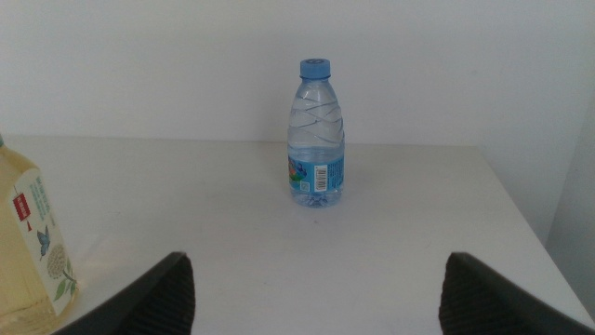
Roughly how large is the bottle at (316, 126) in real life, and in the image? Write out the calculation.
True span ~ 16.7 cm
Endpoints: (316, 59), (316, 207)
Span in the image = 207 - 59 = 148 px
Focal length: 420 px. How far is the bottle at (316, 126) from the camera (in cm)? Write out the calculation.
Depth = focal length * true span / span in the image = 420 * 16.7 / 148 = 47.4 cm
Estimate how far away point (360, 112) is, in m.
0.638
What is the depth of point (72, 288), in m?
0.363
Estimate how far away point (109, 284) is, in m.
0.389
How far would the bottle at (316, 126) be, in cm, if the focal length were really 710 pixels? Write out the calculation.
Depth = focal length * true span / span in the image = 710 * 16.7 / 148 = 80.1 cm
